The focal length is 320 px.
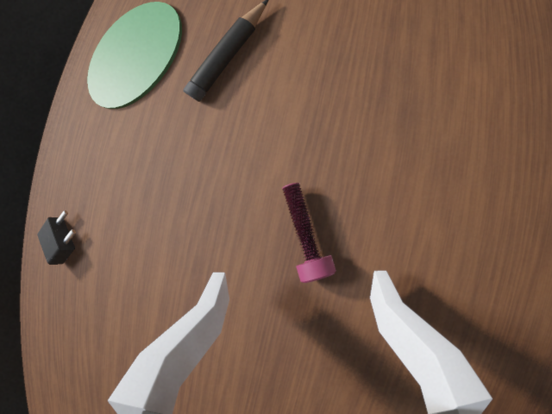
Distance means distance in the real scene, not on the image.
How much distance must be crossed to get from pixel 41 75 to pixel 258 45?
544 millimetres

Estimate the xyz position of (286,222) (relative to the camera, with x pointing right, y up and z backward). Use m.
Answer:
(0.006, -0.008, -0.177)

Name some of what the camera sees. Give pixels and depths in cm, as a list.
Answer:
- bolt [302,223]: 16.1 cm
- coaster [134,54]: 21.9 cm
- plug [56,240]: 21.1 cm
- marker [223,53]: 18.5 cm

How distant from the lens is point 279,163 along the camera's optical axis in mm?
181

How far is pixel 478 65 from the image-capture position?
151mm

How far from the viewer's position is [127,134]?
0.713 ft

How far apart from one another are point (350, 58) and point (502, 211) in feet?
0.408

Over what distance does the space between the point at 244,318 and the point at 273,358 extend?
2.9 centimetres

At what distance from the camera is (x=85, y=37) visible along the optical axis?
251 mm

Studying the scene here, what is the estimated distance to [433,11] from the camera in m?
0.160

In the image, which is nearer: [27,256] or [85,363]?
[85,363]

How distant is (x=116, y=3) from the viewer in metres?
0.243

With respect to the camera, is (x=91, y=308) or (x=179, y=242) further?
(x=91, y=308)

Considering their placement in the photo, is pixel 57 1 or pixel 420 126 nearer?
pixel 420 126

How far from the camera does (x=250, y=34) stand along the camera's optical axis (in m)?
0.188

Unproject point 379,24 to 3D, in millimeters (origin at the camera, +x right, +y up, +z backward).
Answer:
(63, 114, -170)

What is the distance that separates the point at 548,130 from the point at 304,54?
0.158 meters

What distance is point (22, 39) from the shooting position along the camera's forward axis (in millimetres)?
400
